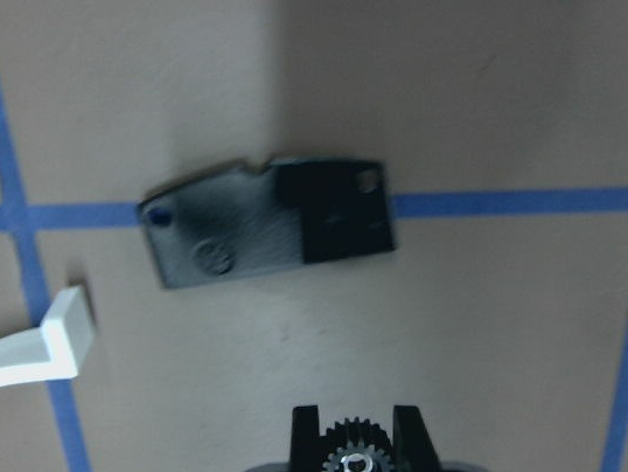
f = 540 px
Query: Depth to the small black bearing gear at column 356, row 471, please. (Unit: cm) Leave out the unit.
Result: 15.1
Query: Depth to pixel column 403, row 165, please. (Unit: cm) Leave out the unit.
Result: 19.6
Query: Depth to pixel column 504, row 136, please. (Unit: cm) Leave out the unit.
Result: 19.1
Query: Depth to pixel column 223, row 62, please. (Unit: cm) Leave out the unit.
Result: 18.1
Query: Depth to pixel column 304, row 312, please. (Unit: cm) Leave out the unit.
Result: 21.6
